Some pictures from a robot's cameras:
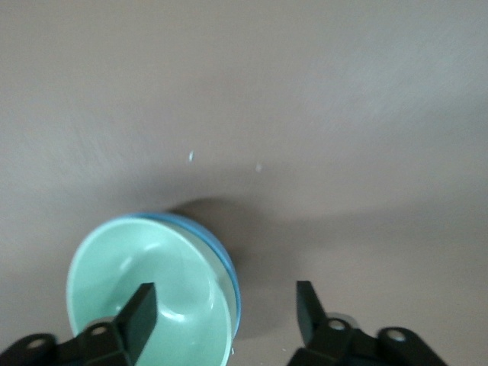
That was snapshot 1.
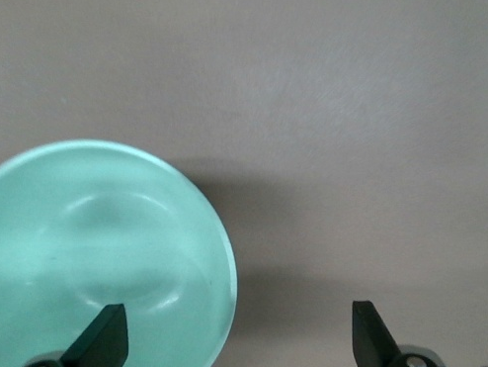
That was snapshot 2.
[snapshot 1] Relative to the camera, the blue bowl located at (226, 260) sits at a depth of 21 centimeters.
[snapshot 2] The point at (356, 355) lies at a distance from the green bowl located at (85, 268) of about 16 centimeters.
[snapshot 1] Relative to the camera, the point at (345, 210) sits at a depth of 24 centimeters.
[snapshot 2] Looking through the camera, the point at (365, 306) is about 14 centimeters away.
